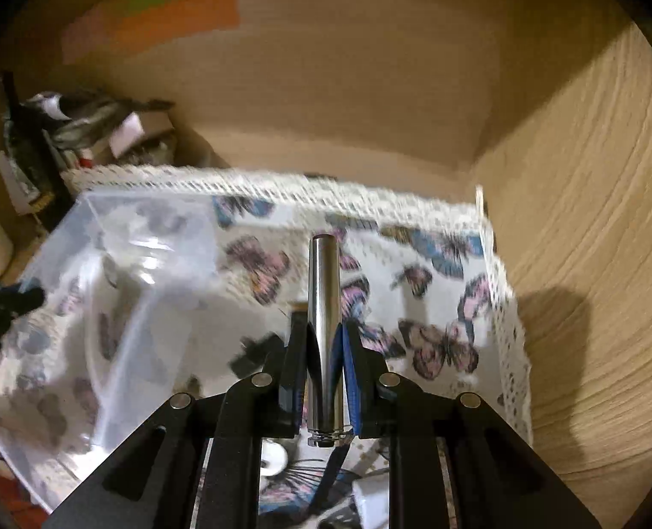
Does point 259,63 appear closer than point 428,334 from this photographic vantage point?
No

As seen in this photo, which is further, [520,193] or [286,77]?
[286,77]

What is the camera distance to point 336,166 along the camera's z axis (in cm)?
34.6

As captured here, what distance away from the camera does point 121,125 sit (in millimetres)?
237

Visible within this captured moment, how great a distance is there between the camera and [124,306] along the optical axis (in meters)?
0.178

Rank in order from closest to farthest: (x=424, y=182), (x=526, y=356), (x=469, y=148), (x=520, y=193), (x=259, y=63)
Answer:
(x=526, y=356) → (x=520, y=193) → (x=259, y=63) → (x=469, y=148) → (x=424, y=182)

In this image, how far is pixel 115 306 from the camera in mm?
170

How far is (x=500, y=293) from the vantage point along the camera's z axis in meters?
0.202

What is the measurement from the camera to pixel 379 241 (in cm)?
26.6

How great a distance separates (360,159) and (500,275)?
230mm

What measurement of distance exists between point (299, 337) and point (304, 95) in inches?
11.50

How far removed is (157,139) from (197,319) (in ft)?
0.913

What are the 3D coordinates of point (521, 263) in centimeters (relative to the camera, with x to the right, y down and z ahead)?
(17.1, -0.1, 18.3)

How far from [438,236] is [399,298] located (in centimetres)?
9.3

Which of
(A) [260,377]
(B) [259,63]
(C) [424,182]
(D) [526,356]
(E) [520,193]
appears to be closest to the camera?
(A) [260,377]

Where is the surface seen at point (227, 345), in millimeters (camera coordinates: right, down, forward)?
(-76, 63, 186)

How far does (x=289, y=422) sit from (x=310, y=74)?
32.9 centimetres

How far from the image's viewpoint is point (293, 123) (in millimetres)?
306

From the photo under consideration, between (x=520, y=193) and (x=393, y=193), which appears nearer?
(x=520, y=193)

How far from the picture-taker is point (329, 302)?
0.120 metres

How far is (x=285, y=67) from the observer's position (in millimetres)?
248

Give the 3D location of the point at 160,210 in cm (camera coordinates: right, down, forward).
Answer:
(-19.8, -6.5, 26.6)

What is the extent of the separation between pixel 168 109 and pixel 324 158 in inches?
9.83
